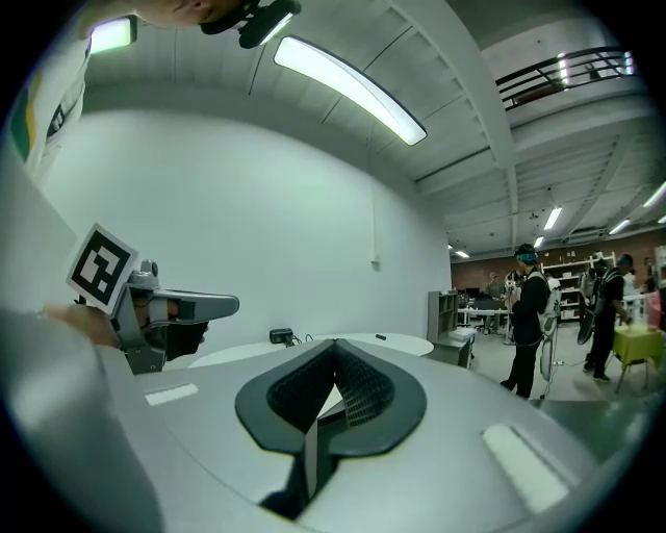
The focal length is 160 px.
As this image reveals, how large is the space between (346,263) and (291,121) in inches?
49.83

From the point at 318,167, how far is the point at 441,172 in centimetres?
164.8

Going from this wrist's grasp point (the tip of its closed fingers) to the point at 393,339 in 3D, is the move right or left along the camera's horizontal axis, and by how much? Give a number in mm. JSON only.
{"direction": "right", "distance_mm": 367}

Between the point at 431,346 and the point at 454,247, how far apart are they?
447.7 centimetres

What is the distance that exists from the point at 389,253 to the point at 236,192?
50.98 inches

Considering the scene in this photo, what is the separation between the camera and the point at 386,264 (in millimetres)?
1377

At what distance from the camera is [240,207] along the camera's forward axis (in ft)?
2.566

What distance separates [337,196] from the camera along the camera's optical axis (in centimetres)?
116.3

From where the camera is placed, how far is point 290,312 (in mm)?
874

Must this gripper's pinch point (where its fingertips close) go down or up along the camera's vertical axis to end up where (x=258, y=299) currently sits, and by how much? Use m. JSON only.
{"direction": "down", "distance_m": 0.138}

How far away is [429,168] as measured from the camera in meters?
1.652

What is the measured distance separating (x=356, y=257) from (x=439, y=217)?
211.4cm

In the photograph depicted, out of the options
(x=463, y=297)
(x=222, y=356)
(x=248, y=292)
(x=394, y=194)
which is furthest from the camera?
(x=463, y=297)

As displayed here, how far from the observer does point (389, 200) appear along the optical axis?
1.537 metres

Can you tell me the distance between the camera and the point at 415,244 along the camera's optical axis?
1718mm

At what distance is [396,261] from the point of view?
1469mm

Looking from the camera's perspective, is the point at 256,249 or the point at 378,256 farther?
the point at 378,256

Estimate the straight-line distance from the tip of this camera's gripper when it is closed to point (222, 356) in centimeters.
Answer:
68.1

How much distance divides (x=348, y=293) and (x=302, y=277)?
0.361m

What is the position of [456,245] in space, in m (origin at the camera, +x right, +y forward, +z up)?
(3.579, 3.958, 0.555)

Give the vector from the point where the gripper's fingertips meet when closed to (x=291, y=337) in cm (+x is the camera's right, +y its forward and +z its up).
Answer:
(-22.4, 67.1, -34.2)

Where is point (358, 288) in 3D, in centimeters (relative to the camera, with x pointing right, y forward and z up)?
(17.6, 116.7, -18.8)

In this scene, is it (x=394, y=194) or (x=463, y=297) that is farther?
(x=463, y=297)

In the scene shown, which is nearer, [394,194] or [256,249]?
[256,249]

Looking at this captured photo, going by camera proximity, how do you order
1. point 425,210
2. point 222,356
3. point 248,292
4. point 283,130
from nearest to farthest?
point 222,356, point 248,292, point 283,130, point 425,210

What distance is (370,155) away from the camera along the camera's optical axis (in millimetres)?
1485

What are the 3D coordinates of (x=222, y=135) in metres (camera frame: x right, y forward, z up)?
(-0.737, 0.719, 0.836)
